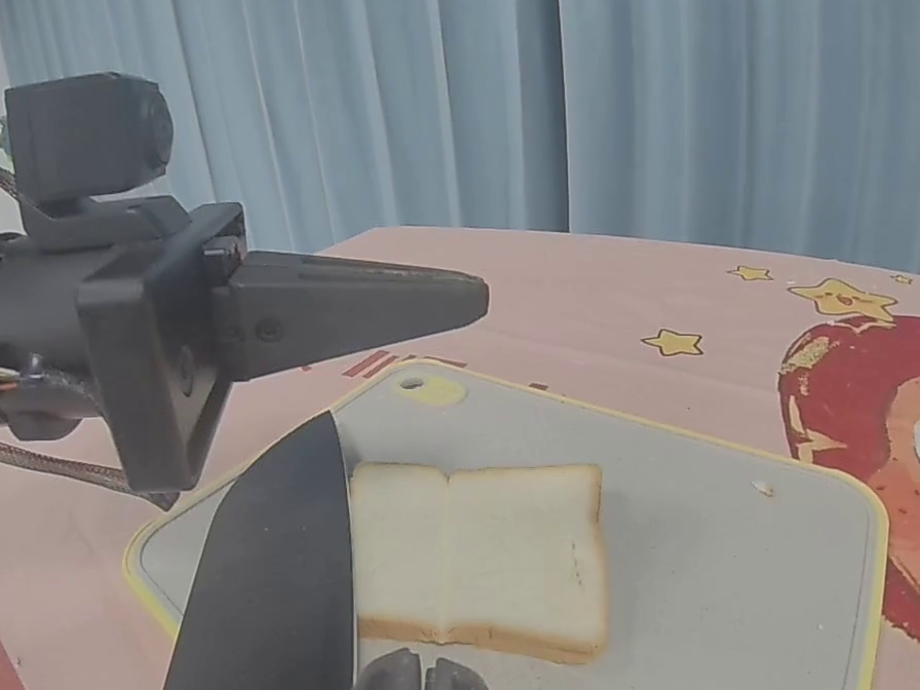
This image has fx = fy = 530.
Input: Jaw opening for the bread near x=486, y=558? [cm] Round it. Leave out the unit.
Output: 8
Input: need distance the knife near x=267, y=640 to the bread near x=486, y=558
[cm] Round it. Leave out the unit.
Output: 7
